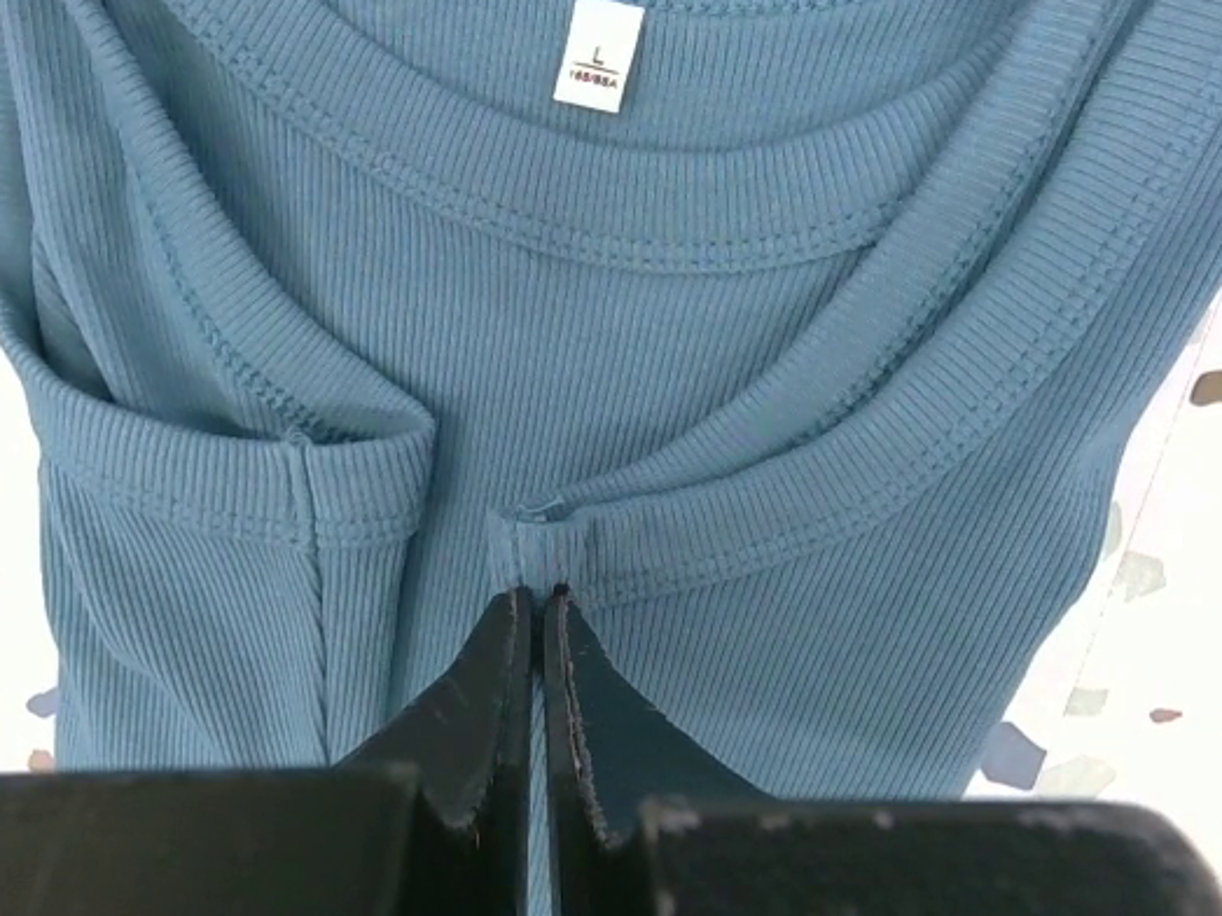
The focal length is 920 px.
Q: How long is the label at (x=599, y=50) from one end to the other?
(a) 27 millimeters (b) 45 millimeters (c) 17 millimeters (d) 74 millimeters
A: c
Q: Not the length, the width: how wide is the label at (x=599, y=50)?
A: 11 millimeters
